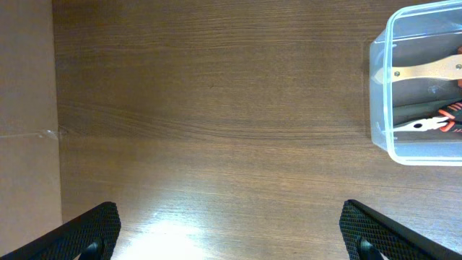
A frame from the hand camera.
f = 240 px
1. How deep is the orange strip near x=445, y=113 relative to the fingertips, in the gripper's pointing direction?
Around 24.4 centimeters.
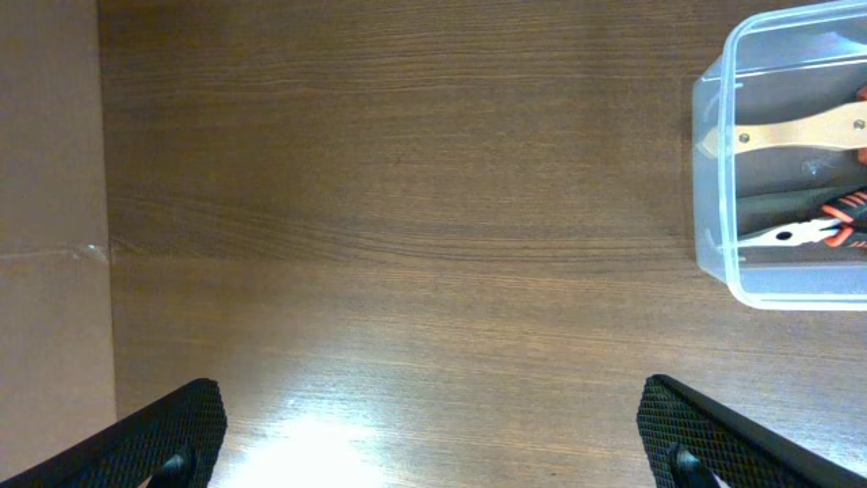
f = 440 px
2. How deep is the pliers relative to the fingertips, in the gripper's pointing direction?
Around 23.9 centimeters.
